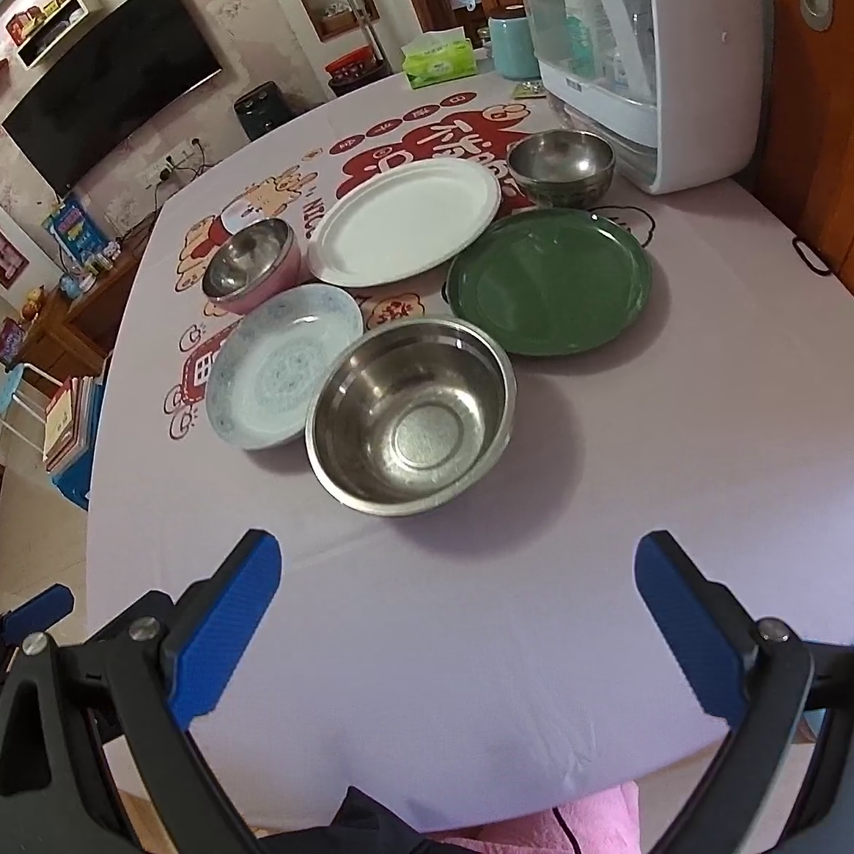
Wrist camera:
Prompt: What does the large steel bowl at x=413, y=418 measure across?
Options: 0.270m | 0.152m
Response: 0.152m

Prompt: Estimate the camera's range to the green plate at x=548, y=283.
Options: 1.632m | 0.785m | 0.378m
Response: 0.378m

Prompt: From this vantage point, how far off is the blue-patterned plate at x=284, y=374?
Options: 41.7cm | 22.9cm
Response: 41.7cm

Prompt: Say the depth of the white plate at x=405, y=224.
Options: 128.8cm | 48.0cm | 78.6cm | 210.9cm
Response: 48.0cm

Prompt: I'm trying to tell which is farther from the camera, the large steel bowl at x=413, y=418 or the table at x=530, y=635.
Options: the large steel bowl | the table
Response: the large steel bowl

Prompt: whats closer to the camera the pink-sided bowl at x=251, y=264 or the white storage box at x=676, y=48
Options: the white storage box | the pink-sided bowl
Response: the white storage box

